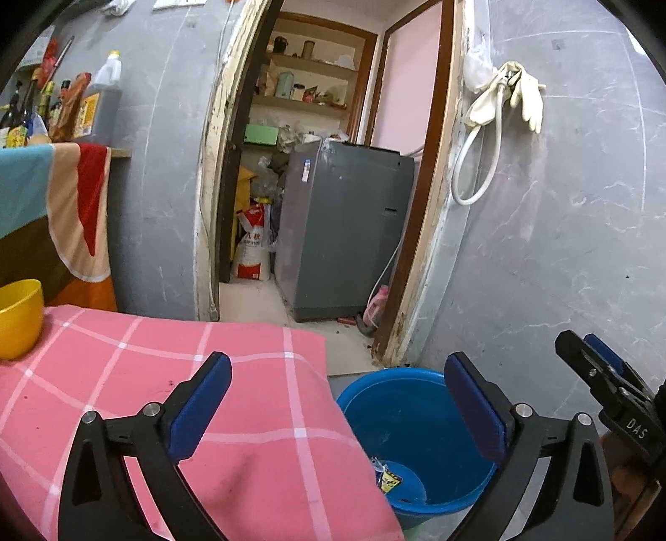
(1) Please compare the point at (478,116) and the point at (512,426) and say which is nearer to the camera.
Solution: The point at (512,426).
(2) Is the distance from the camera to the point at (246,167) smaller than the distance from the camera to the point at (521,392)?
Solution: No.
(3) How far from the camera would you say the point at (174,340) is (centimetres)? No need to be exact.
Solution: About 26 centimetres.
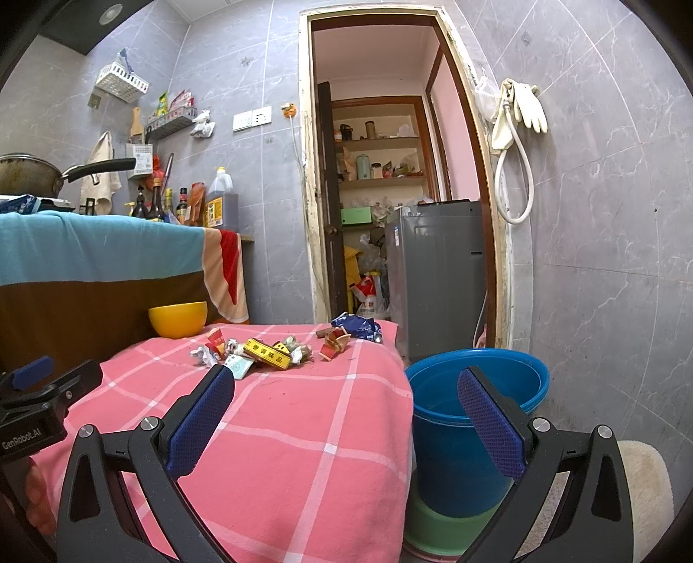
(4) Please compare the point at (413,241) and the point at (526,262) and say which is nearer to the camera.
Solution: The point at (526,262).
(5) Is the distance from the camera to the point at (324,409) smaller than the distance from the camera to the point at (412,200)?
Solution: Yes.
(6) How far from the camera would you say the point at (119,355) is (centimetres)? No need to be exact.
Solution: About 32 centimetres.
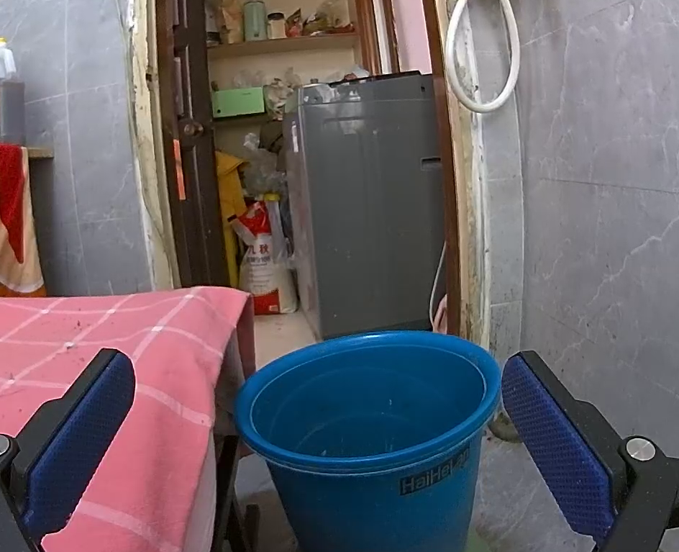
(7) Please compare the point at (463,326) and the point at (567,201) and say which is nearer to the camera.
Solution: The point at (567,201).
(8) Is the distance from the camera to the point at (650,311) smaller than the distance from the camera to the point at (175,465)?
Solution: No.
(9) How far from the camera would you say the point at (531,370) is (centimetres)? No need to be exact.
Solution: About 10 centimetres.
